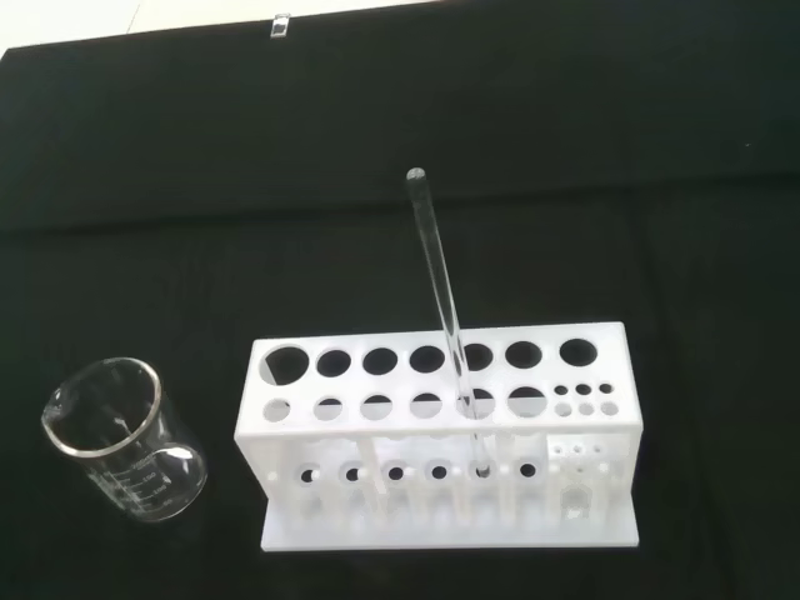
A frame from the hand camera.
The true length of the white test tube rack located at column 338, row 469, not its pixel size, is 8.9 inches.
The breadth of the white test tube rack located at column 338, row 469 is about 5.2 inches.
The distance from the camera to the white test tube rack located at column 338, row 469 is 20.1 inches.
